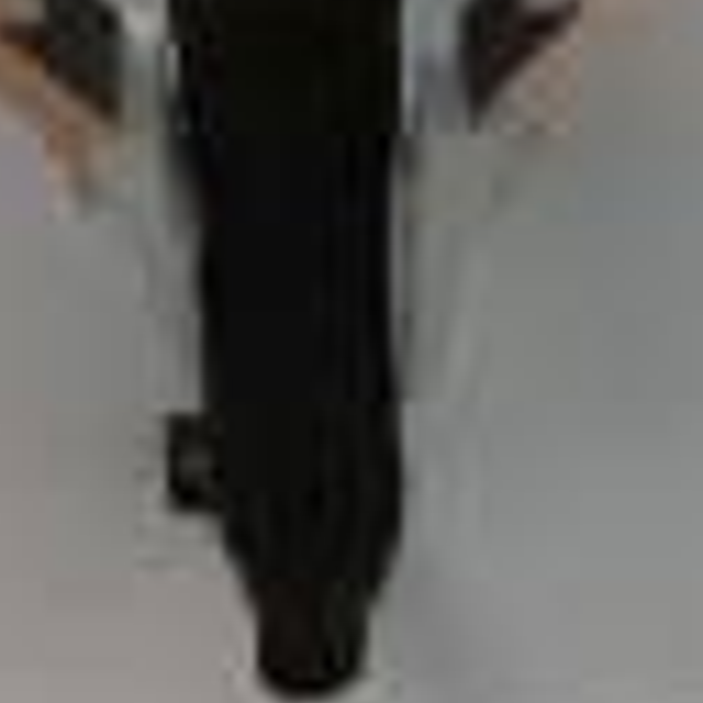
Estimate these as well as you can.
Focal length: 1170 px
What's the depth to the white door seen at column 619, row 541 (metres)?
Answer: approximately 0.444 metres
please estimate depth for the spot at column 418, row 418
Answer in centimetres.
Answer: approximately 41.1 centimetres
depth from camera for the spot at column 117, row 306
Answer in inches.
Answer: approximately 14.9 inches
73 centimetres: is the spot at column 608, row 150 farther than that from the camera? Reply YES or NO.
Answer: NO
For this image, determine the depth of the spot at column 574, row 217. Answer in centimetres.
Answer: approximately 39.0 centimetres
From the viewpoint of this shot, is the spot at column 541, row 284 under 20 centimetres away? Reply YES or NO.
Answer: NO
